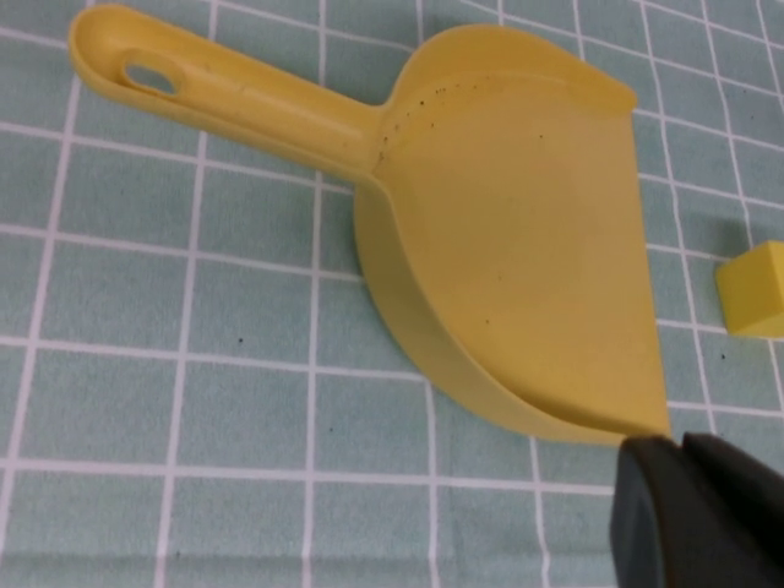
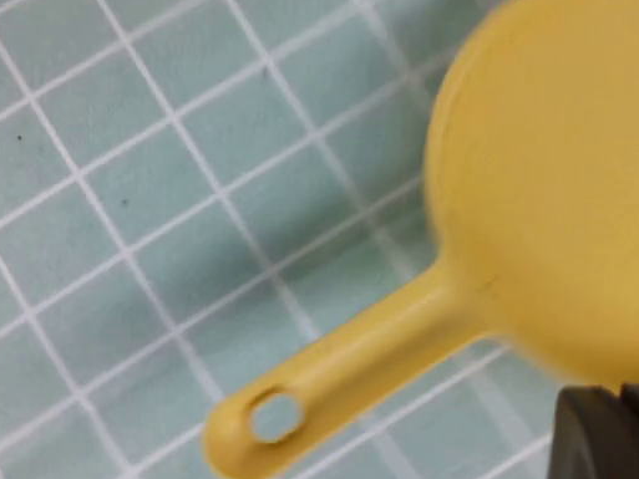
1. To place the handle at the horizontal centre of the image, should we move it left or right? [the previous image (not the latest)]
right
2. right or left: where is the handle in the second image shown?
right
